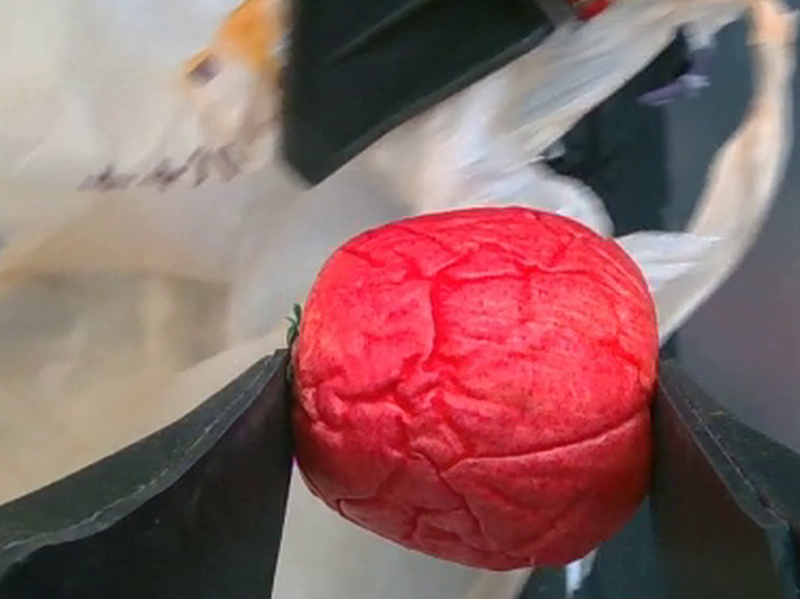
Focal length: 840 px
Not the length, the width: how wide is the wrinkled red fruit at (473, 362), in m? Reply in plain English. Close to 0.056 meters.
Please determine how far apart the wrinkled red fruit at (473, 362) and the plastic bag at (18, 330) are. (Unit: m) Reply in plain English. ~0.284 meters
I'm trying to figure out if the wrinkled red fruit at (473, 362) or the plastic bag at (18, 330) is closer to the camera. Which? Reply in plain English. The wrinkled red fruit, it seems.
